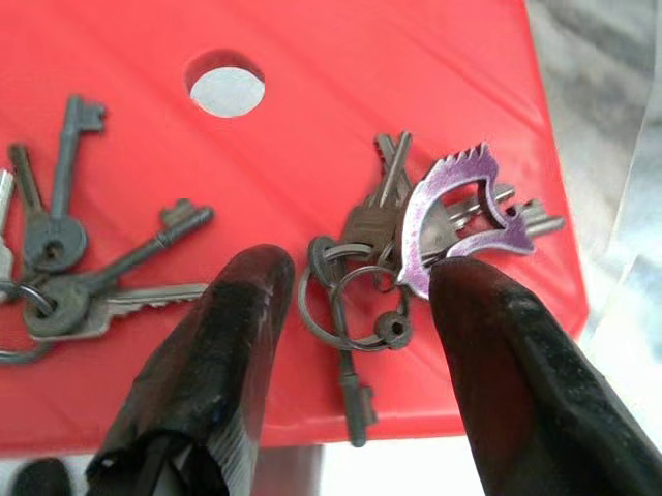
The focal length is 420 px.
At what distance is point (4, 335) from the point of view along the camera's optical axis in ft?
0.397

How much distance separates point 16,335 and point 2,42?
112 millimetres

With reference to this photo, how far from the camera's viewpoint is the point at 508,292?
73mm

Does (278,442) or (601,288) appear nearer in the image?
(278,442)

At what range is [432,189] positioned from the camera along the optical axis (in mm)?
136

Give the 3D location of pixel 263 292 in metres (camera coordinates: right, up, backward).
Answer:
(-0.012, -0.009, -0.073)

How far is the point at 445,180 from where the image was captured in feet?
0.456

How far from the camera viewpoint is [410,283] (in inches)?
4.81

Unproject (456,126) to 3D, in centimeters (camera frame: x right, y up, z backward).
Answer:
(4.7, 4.4, -15.4)

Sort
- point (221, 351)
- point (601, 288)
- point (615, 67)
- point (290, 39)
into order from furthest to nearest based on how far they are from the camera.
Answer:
point (615, 67)
point (601, 288)
point (290, 39)
point (221, 351)

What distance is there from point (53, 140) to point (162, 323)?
0.078 metres

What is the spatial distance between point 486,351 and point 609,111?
804 millimetres

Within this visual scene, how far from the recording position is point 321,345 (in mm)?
124

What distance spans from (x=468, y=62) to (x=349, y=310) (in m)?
0.112

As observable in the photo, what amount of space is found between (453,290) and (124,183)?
113mm

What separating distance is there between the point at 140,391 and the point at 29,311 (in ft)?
0.288

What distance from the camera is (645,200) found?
0.647 metres

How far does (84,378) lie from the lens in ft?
0.386

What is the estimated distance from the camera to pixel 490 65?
164 millimetres

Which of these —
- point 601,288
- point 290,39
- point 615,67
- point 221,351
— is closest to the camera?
point 221,351

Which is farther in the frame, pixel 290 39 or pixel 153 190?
pixel 290 39

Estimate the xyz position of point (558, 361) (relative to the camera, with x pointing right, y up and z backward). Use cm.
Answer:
(3.3, -1.7, -5.9)

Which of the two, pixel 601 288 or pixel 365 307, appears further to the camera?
pixel 601 288
